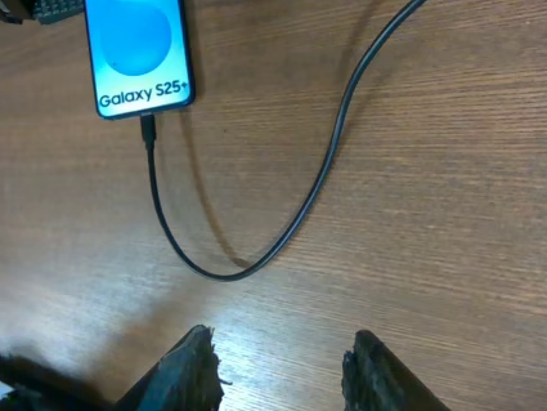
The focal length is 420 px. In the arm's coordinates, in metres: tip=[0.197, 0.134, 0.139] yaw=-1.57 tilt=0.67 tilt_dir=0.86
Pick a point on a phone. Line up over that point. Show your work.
Phone: at (135, 18)
Spot straight below the gripper: (430, 258)
Error right in the picture: about -0.206 m
Error up in the picture: about 0.162 m
Picture right, in the arm's axes = (cos(yaw), sin(yaw)) = (cos(-1.57), sin(-1.57)) = (0.001, -1.000)
Picture up, in the arm's axes = (-sin(yaw), cos(yaw)) = (1.000, 0.001)
Move = error right * picture right + error up * picture up = -0.206 * (0.001, -1.000) + 0.162 * (1.000, 0.001) = (0.162, 0.206) m
New position = tip + move = (0.197, 0.134) + (0.162, 0.206) = (0.359, 0.340) m
Distance to move = sqrt(0.162^2 + 0.206^2) = 0.262 m
Already lined up (within 0.02 m)? 0.262 >= 0.02, so no
